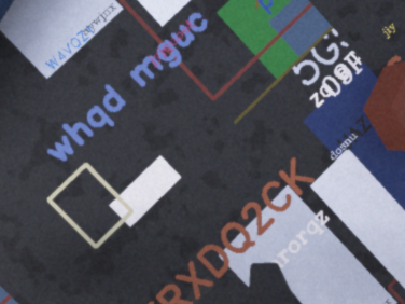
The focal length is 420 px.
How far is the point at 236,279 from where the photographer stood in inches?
6.31

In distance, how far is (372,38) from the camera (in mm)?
168

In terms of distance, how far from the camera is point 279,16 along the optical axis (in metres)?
0.160

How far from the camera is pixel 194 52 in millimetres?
154

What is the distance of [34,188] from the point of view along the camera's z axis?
0.144 metres

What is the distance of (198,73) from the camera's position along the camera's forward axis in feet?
0.508

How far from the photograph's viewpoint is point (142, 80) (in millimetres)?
151

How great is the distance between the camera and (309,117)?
16.4 centimetres

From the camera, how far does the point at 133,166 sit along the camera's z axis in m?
0.151
